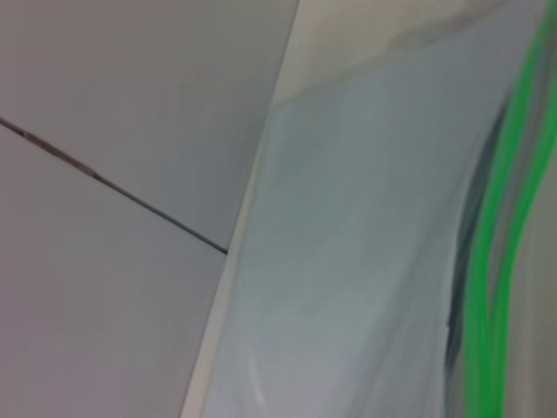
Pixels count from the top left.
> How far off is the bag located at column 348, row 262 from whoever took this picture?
About 32.4 centimetres.
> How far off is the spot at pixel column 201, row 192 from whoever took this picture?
About 40.2 centimetres.
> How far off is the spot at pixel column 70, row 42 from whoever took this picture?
About 33.3 centimetres.
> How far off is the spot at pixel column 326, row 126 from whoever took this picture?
About 40.6 centimetres.
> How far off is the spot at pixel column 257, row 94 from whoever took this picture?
About 46.5 centimetres.
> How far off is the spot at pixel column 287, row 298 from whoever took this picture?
About 34.7 centimetres.
